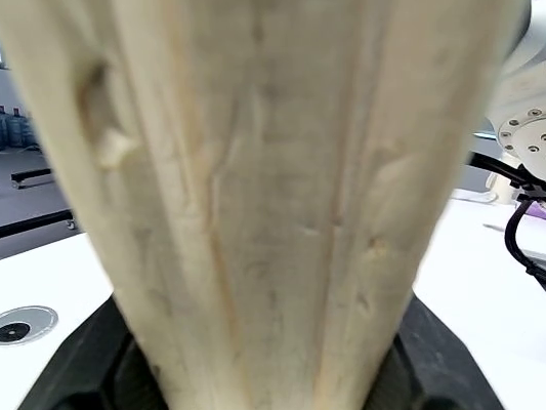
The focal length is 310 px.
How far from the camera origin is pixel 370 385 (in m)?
0.060

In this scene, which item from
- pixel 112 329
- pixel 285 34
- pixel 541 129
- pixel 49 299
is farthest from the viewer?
pixel 49 299

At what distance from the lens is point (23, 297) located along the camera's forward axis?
0.307 m

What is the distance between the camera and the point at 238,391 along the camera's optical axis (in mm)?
59

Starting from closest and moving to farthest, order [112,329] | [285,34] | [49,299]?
[285,34]
[112,329]
[49,299]

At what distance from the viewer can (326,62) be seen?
0.035 meters

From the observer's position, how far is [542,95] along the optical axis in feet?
0.608

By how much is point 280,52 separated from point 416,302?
55 mm

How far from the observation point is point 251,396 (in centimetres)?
5.9

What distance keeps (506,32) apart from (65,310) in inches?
14.70

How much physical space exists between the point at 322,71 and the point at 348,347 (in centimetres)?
4.5

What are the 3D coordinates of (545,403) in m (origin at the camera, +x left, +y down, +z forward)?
(-0.259, 0.188, 0.282)

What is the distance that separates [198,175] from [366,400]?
5.7 cm

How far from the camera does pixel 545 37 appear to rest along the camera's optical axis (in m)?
0.159

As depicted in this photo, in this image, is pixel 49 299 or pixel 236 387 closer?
pixel 236 387

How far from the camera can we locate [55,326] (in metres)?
0.280

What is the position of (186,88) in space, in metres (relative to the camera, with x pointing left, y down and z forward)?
(0.010, -0.013, 0.036)

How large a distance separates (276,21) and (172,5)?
1.0cm

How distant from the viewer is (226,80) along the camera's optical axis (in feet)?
0.115

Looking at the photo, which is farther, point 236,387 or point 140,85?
point 236,387

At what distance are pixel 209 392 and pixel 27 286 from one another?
1.199 feet

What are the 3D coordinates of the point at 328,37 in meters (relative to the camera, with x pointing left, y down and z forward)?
(-0.006, -0.017, 0.034)

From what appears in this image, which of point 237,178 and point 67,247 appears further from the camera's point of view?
point 67,247
